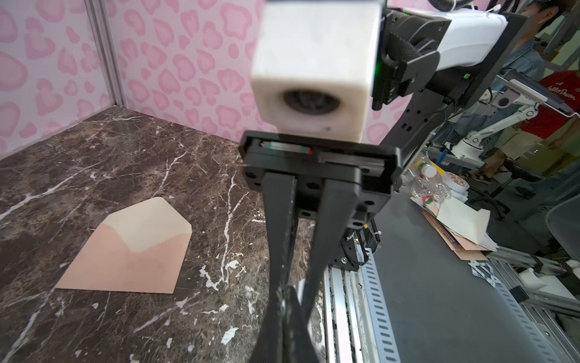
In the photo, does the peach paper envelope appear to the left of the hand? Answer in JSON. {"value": true}
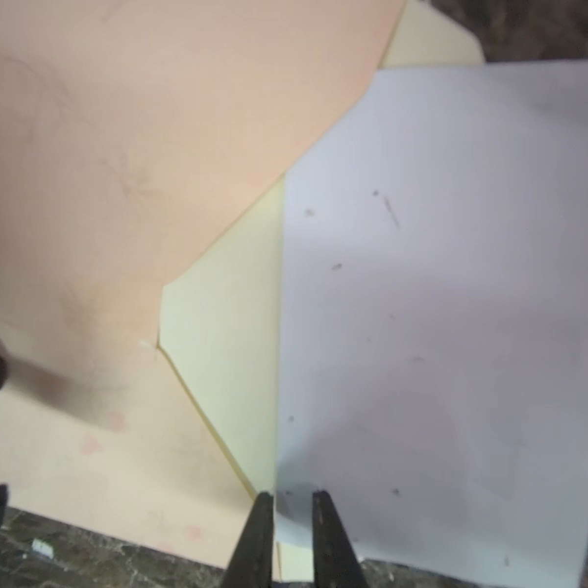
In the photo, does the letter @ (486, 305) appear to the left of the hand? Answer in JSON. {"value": false}
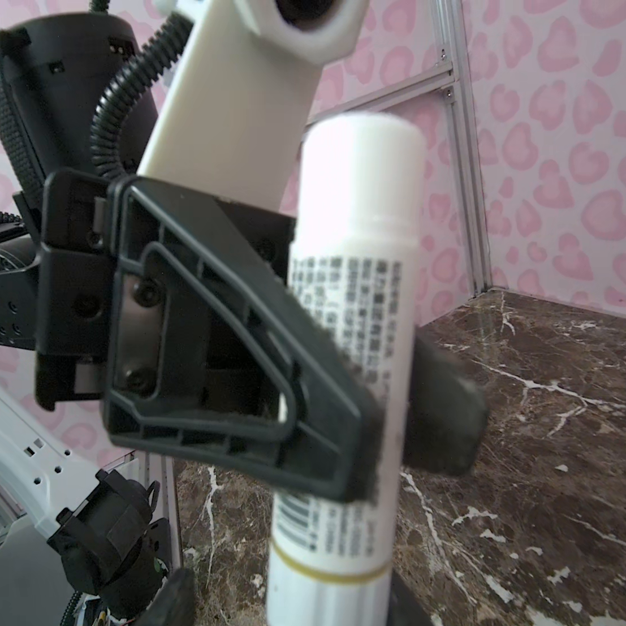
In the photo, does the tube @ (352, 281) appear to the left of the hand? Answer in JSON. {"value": false}
